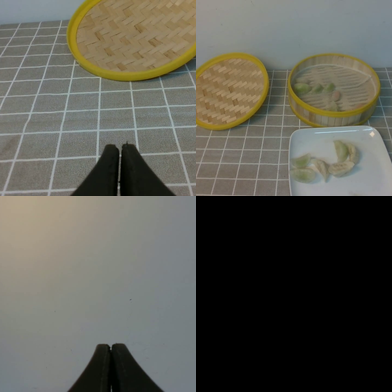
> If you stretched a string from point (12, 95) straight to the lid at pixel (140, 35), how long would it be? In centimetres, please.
Around 24.5 centimetres.
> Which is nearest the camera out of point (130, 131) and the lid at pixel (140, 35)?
Point (130, 131) is the nearer one.
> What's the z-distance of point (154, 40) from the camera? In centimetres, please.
43.2 centimetres.
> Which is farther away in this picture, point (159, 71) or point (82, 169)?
Point (159, 71), by depth.
